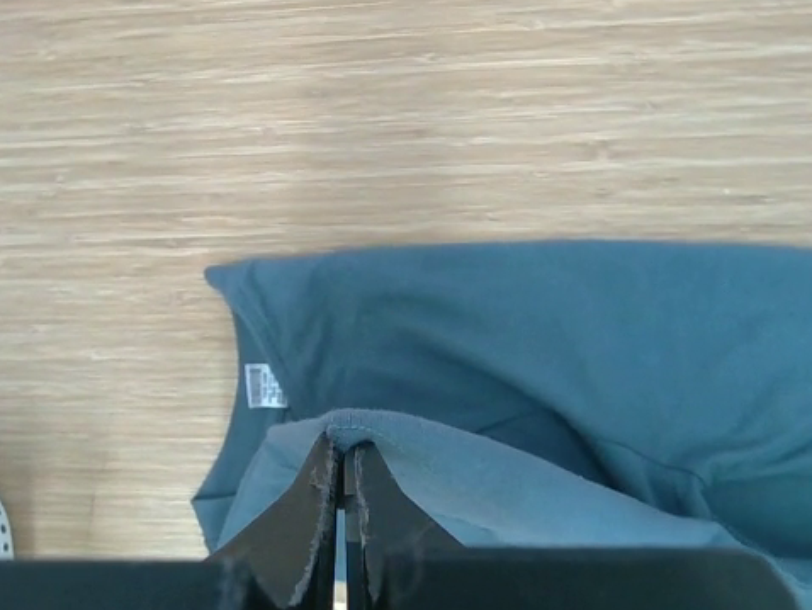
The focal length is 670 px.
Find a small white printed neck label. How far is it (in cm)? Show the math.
Location: (264, 389)
Endpoints: (266, 364), (266, 406)
Size in the image = 406 - 364 = 42 px
True size ~ 2.5 cm
Depth = focal length * true size / size in the image = 670 * 2.5 / 42 = 39.9 cm
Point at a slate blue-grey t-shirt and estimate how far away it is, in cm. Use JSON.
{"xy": [554, 391], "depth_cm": 38.1}
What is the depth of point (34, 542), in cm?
41.9
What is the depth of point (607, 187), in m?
0.383
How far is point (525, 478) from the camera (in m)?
0.225
